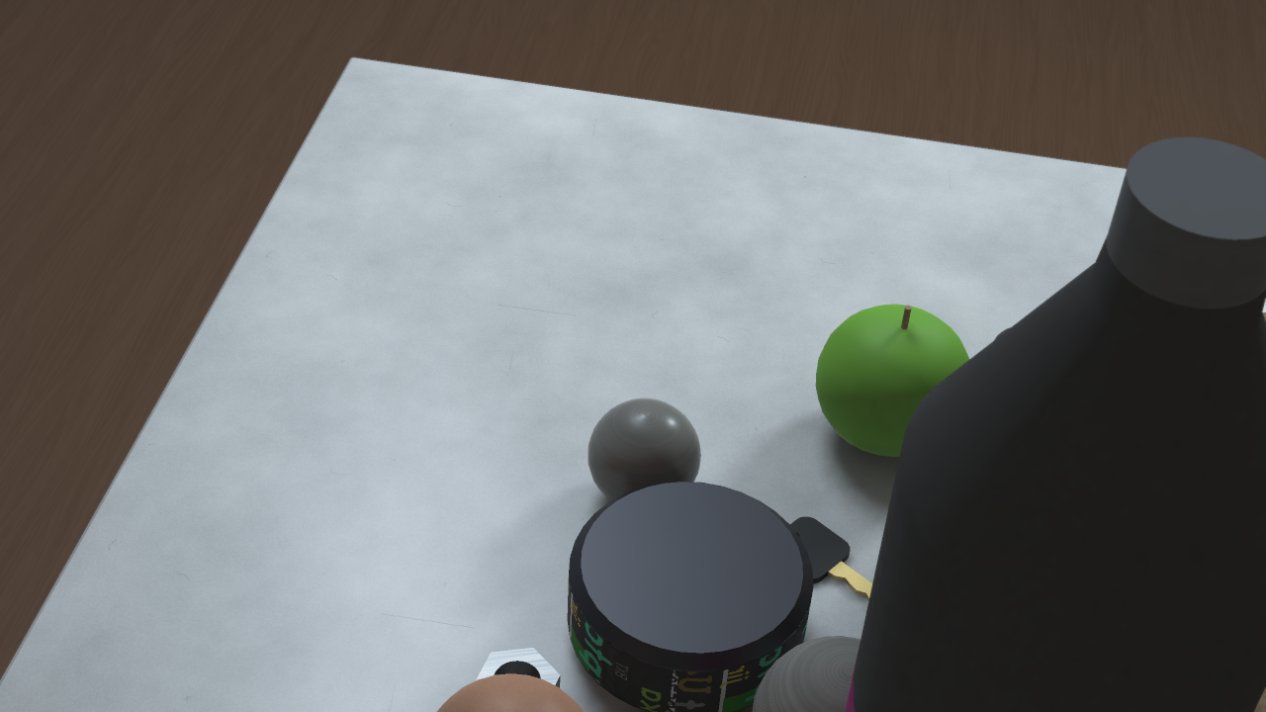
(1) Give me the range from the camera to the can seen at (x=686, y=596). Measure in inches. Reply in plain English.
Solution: The range from the camera to the can seen at (x=686, y=596) is 23.3 inches.
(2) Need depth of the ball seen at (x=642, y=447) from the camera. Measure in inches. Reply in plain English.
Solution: The distance between the lens and the ball seen at (x=642, y=447) is 25.1 inches.
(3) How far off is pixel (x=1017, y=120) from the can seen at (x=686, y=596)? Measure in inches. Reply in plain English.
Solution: A straight line from the can seen at (x=686, y=596) to pixel (x=1017, y=120) would be 56.9 inches long.
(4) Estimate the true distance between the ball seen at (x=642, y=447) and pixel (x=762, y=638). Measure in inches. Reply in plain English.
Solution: As the crow flies, the ball seen at (x=642, y=447) to pixel (x=762, y=638) is 3.6 inches.
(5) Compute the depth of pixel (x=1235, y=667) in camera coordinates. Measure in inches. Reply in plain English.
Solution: Judging by eye, pixel (x=1235, y=667) is 13.4 inches from the camera.
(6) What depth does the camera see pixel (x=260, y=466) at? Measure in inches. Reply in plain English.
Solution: Pixel (x=260, y=466) lies at roughly 26.5 inches from the camera.
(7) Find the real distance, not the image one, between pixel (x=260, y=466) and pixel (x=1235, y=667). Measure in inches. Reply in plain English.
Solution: Going straight from pixel (x=260, y=466) to pixel (x=1235, y=667) covers 16.7 inches.
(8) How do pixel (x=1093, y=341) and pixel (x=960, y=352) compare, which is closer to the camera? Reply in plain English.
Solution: Of pixel (x=1093, y=341) and pixel (x=960, y=352), nearest the camera position is pixel (x=1093, y=341).
